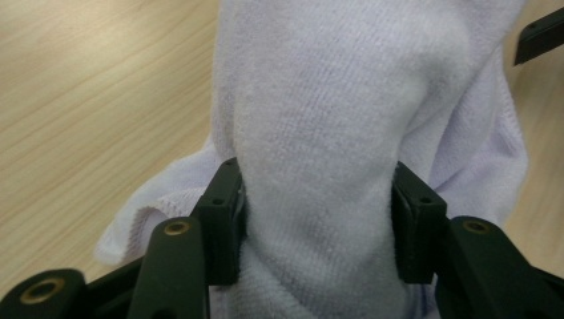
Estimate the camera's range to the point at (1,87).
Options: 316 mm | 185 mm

185 mm

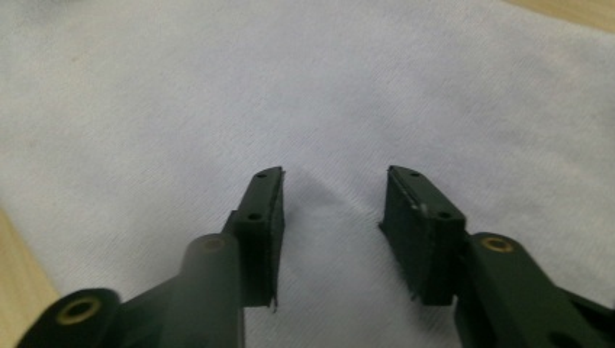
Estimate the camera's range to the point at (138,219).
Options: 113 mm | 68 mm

113 mm

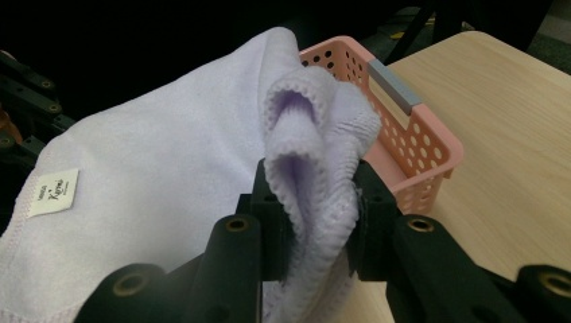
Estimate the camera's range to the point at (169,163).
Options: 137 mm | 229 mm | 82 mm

137 mm

